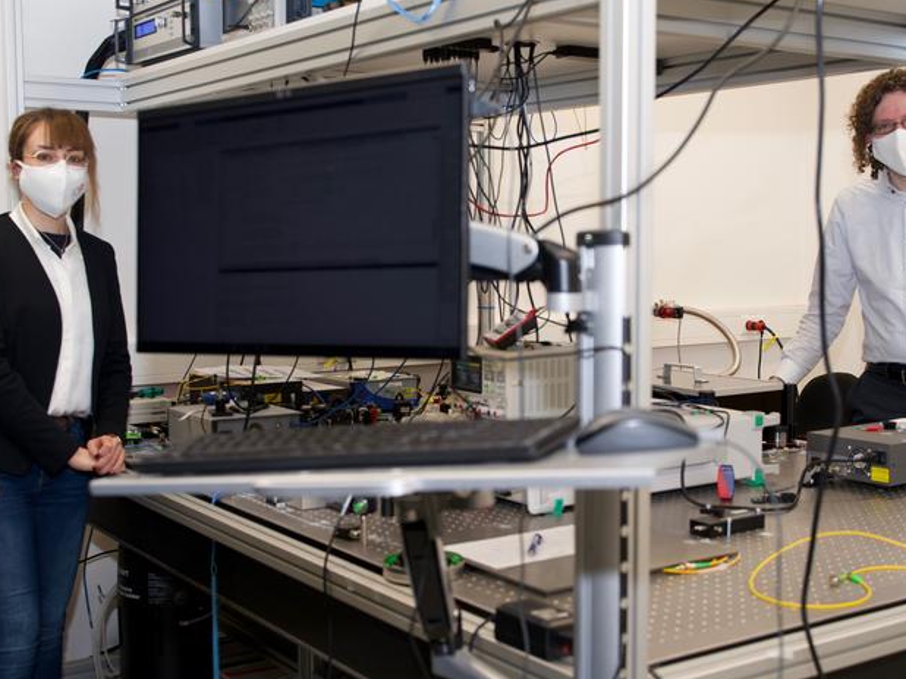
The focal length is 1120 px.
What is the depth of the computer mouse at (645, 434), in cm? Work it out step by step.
Edge pixels: (573, 441), (699, 434)
Real span ≈ 10.8 cm
Apparent span = √((699 - 573)² + (441 - 434)²) = 126 px
Depth = focal length × real span / apparent span = 1120 × 10.8 / 126 = 96.0 cm
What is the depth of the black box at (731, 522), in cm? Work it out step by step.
Edge pixels: (688, 525), (765, 521)
Real span ≈ 12.4 cm
Apparent span = √((765 - 688)² + (525 - 521)²) = 77 px
Depth = focal length × real span / apparent span = 1120 × 12.4 / 77 = 180.4 cm
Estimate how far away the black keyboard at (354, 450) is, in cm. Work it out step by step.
Edge pixels: (138, 459), (568, 442)
Real span ≈ 37.6 cm
Apparent span = √((568 - 138)² + (459 - 442)²) = 430 px
Depth = focal length × real span / apparent span = 1120 × 37.6 / 430 = 97.9 cm
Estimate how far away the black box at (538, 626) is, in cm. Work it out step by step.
Edge pixels: (492, 616), (573, 646)
Real span ≈ 10.0 cm
Apparent span = √((573 - 492)² + (646 - 616)²) = 86 px
Depth = focal length × real span / apparent span = 1120 × 10.0 / 86 = 130.2 cm
